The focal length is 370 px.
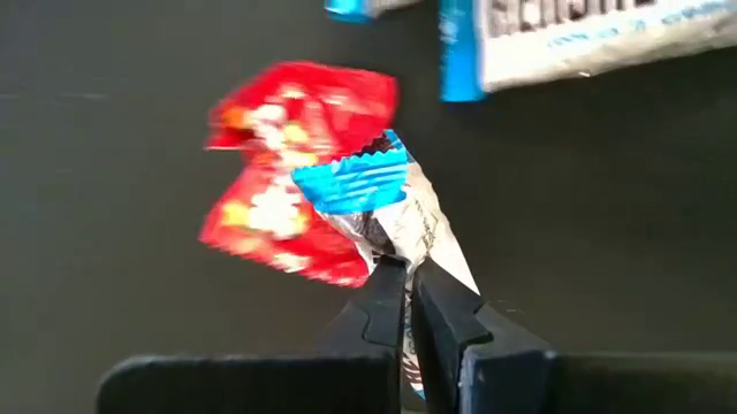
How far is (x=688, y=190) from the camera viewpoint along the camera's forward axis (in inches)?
4.42

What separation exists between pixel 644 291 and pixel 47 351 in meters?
0.319

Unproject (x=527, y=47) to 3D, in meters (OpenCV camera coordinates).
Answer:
(0.040, -0.042, 0.099)

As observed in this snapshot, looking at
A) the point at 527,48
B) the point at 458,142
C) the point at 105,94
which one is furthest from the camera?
the point at 105,94

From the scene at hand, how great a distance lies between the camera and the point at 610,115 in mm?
111

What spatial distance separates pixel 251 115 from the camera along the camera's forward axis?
115 millimetres

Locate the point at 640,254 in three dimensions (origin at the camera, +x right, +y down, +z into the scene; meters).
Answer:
(0.087, 0.016, 0.123)

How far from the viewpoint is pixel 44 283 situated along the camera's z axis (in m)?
0.207

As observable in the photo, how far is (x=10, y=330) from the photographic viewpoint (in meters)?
0.231

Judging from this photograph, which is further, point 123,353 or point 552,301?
point 123,353

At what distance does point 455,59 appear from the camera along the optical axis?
4.31 inches

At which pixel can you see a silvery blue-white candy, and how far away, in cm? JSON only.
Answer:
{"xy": [386, 207], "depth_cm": 9.4}

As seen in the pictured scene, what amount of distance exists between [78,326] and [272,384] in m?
0.246

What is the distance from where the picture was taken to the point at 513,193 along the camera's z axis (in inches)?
4.97

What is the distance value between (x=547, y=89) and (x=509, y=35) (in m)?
0.024

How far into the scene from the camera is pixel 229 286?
0.174m

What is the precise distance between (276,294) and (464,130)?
10.8cm

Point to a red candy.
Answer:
(287,173)

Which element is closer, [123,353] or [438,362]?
[438,362]
